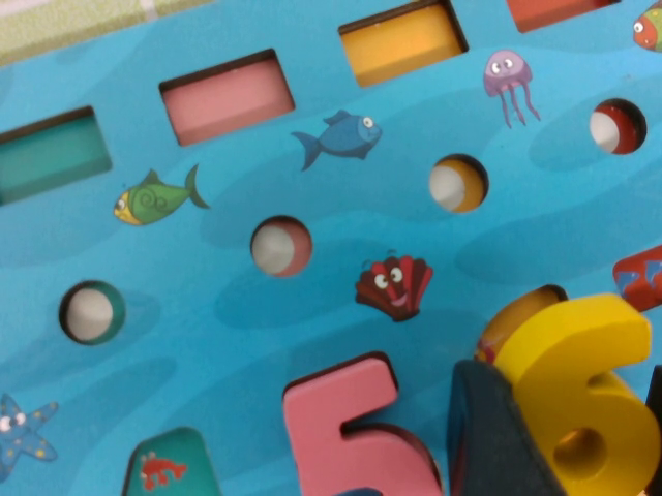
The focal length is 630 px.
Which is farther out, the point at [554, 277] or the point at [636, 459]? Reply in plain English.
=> The point at [554, 277] is deeper.
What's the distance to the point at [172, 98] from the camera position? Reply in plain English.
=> 13.7cm, roughly.
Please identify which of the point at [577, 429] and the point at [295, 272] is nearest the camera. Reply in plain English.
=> The point at [577, 429] sits closer.
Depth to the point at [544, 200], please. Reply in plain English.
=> Close to 13.7cm.
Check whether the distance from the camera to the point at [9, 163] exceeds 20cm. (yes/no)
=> No
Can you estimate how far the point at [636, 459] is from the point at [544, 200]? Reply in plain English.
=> Roughly 5.5cm in a straight line.
